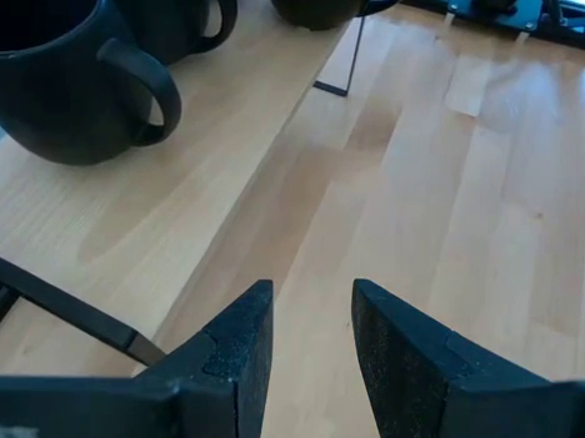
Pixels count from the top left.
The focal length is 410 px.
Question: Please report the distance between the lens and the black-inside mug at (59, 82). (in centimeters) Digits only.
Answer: 21

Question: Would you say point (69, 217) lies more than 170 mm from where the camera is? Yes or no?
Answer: yes

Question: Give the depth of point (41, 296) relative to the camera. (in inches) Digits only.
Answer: 9

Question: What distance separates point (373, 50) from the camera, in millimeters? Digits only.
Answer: 588

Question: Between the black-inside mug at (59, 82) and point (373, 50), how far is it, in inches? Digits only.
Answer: 19

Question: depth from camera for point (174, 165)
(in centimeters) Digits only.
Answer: 30

